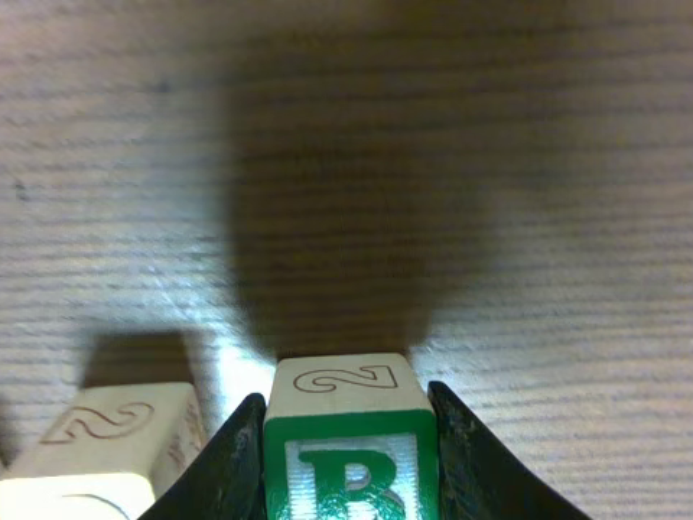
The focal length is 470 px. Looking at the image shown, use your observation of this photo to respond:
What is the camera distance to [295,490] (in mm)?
80

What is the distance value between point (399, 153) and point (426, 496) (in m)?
0.065

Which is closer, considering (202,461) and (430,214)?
(202,461)

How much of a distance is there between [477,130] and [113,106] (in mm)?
74

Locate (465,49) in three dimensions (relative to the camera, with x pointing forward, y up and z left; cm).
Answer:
(9.2, 4.1, -2.3)

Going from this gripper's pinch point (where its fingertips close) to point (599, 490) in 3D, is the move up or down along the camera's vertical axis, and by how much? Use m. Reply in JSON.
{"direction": "down", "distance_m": 0.026}

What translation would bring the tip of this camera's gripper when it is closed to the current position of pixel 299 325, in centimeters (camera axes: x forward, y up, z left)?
(1.3, 1.9, 0.8)

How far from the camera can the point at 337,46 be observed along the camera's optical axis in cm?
9.1

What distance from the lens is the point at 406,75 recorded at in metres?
0.093

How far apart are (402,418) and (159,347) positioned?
60 mm

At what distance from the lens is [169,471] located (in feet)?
0.304

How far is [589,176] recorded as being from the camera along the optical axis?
10.0 cm

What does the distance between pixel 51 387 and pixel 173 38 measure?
0.284 ft

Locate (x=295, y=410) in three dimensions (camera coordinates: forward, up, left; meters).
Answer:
(0.083, -0.027, 0.009)

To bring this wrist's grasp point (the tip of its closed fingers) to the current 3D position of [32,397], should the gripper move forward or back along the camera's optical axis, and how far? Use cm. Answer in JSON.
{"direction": "forward", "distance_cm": 1.7}

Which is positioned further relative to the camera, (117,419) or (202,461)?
(117,419)

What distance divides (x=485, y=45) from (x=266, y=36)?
0.141 feet

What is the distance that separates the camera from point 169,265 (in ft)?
0.338

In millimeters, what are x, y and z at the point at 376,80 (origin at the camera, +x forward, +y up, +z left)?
(93, 36, -6)

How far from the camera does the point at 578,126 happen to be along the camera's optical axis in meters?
0.097

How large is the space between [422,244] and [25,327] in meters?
0.094

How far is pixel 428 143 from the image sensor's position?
0.097 meters

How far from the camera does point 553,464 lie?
12.1 cm

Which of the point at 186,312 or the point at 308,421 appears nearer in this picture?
the point at 308,421

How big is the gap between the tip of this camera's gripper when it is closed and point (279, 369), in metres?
0.018
